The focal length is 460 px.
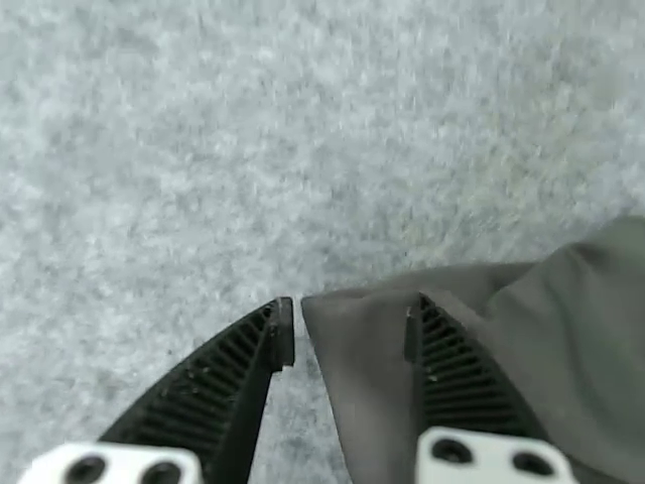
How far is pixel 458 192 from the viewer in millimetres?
150

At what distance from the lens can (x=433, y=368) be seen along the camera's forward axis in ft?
0.319

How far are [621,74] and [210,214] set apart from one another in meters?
0.142

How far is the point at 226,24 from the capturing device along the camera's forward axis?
0.465 feet

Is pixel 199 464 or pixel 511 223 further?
pixel 511 223

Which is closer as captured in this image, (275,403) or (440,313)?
(440,313)

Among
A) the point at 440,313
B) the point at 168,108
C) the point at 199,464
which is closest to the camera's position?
the point at 199,464

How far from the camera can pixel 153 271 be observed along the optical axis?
14.4 centimetres

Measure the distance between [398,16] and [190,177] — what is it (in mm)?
83

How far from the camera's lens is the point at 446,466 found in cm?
7.1

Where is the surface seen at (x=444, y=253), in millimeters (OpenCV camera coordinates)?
(44, 5, 150)

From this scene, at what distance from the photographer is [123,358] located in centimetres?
14.5

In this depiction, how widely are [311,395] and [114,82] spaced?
0.116m

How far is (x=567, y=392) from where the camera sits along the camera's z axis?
0.442 feet

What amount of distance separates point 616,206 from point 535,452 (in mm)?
113

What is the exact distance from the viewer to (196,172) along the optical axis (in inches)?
5.64

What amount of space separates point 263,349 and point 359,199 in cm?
6.1

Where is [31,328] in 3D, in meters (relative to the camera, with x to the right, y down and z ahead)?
(-0.086, 0.028, 0.142)

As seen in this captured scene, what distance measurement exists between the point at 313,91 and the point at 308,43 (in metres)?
0.015

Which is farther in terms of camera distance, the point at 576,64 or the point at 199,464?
the point at 576,64

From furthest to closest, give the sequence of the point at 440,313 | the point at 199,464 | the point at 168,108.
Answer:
the point at 168,108 → the point at 440,313 → the point at 199,464

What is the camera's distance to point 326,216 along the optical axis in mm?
147

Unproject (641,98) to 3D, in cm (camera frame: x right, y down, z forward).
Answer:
(11.0, -4.6, 15.2)
